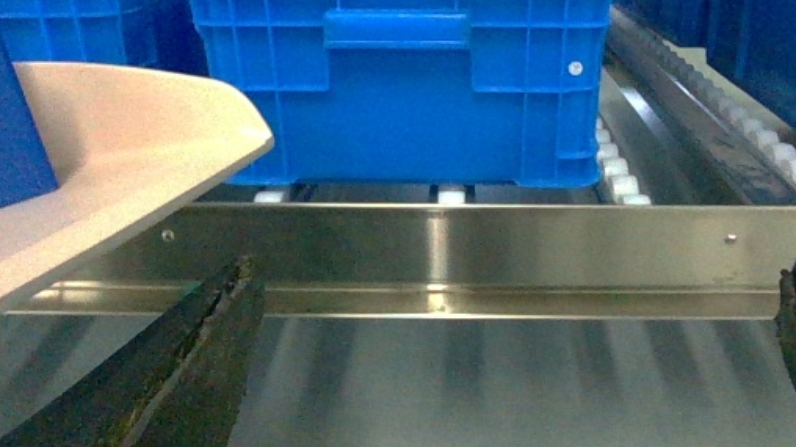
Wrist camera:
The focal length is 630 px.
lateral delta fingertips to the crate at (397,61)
6.0 cm to the left
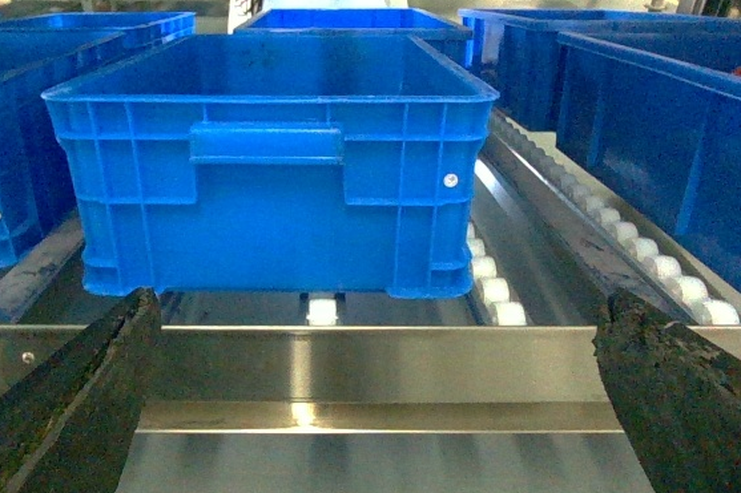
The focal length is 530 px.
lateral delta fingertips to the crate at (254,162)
6.0 cm to the left
